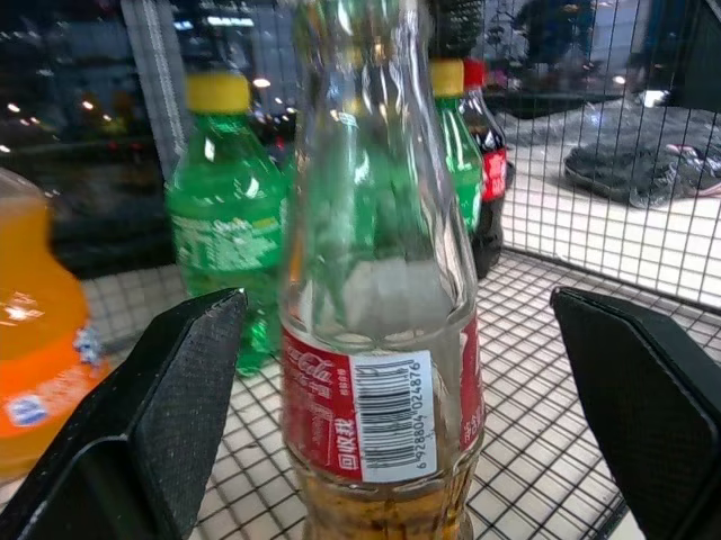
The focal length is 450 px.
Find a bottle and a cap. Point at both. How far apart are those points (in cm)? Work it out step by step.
Bottle: pixel (384, 399), depth ≈ 9.6 cm
Cap: pixel (214, 92), depth ≈ 20.7 cm
Gap in the image plane ≈ 13.3 cm
Depth gap = 20.7 − 9.6 = 11.1 cm
Total distance = √(gap in the image plane² + depth gap²) = √(13.3² + 11.1²) = 17.3 cm
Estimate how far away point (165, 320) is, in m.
0.08
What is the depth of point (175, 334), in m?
0.07
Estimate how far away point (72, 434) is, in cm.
5.7
